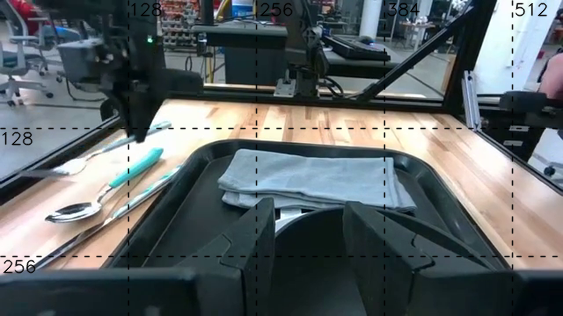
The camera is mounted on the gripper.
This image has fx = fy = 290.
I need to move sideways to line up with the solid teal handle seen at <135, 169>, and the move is 22.8cm to the left.
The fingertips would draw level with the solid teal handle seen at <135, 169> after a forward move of 28.8cm.
